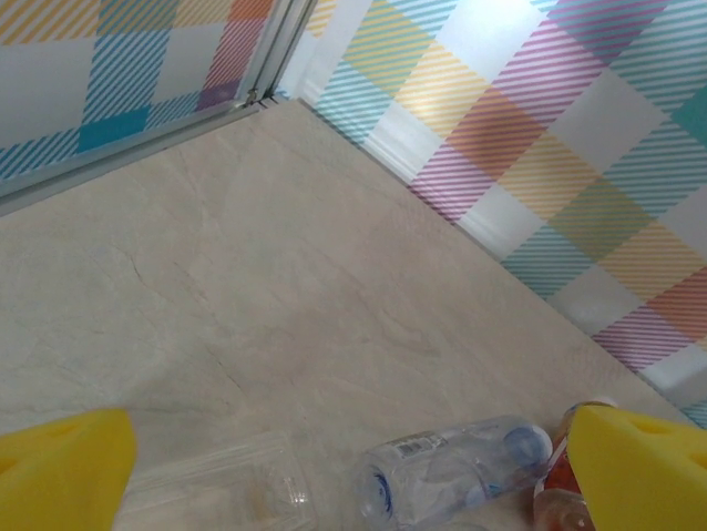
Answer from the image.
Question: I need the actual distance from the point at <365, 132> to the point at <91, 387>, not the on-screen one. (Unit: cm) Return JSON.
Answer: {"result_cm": 47}

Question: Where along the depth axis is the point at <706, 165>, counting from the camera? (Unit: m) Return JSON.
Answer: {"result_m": 0.49}

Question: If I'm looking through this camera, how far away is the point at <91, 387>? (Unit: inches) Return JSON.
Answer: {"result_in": 10}

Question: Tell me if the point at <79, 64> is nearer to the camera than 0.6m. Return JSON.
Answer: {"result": true}

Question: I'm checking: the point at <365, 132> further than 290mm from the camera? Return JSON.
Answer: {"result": true}

